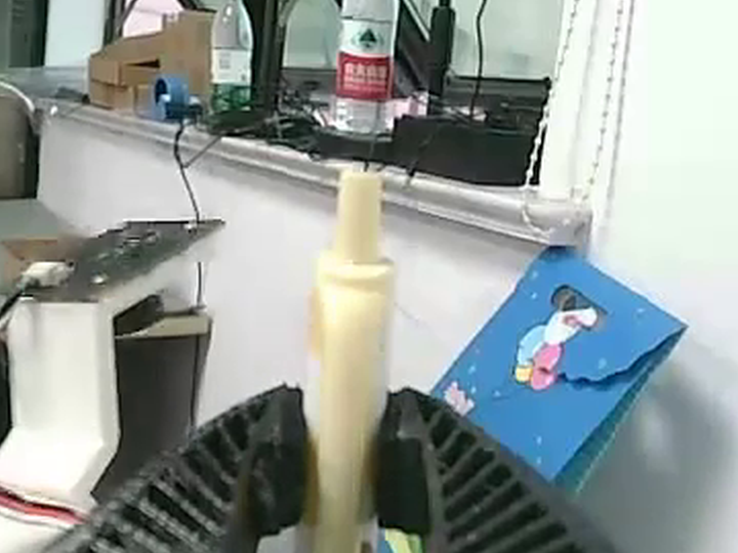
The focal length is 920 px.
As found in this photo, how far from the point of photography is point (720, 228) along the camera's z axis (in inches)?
24.20

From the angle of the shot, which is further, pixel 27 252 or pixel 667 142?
pixel 27 252

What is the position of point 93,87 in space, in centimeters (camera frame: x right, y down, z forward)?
(-57.5, -39.7, 194.0)

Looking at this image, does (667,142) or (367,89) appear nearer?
(667,142)

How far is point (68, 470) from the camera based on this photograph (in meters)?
0.19

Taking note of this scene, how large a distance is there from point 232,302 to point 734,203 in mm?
822

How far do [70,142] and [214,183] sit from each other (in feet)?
3.08

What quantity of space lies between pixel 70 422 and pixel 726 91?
53.7 centimetres

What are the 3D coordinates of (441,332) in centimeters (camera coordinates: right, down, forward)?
(6.9, 5.4, 88.0)

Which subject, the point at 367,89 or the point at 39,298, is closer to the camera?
the point at 39,298

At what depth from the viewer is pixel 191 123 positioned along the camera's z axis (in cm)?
143.0

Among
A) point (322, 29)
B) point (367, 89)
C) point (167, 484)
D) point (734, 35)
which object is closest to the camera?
point (167, 484)

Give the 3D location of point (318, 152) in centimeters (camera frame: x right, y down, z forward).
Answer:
(-5.8, -14.4, 106.9)

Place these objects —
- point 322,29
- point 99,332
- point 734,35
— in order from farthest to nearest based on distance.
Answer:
point 322,29 > point 734,35 > point 99,332

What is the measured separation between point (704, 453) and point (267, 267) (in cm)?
69.4

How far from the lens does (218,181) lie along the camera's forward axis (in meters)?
1.34

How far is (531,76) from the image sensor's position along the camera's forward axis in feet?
3.78

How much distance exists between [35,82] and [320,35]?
943 millimetres

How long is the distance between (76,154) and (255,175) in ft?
3.36

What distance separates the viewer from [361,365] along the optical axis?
0.12 metres

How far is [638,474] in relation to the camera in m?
0.68

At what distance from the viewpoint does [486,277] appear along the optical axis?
82.1cm

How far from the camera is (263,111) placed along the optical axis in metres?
1.32
